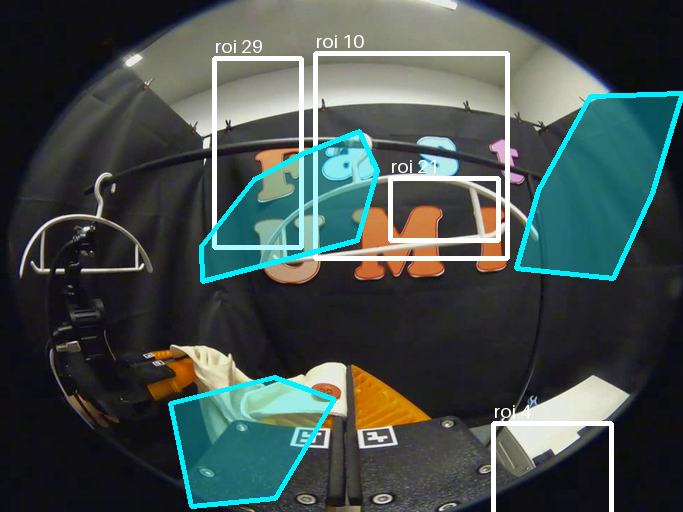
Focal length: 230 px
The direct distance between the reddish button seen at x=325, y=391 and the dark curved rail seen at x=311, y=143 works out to 35.1 centimetres.
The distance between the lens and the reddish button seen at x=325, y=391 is 9.8 centimetres.
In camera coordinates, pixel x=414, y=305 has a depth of 92.4 centimetres.
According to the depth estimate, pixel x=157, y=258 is 79.2 centimetres from the camera.
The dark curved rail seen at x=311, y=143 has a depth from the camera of 31.1 centimetres.
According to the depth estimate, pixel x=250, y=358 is 97.8 centimetres from the camera.
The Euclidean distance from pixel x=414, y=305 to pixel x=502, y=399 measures 88.7 centimetres.
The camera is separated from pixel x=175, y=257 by 86.5 centimetres.
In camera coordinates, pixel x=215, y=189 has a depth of 97.8 centimetres.
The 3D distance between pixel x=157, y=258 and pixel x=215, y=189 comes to 48.4 centimetres.
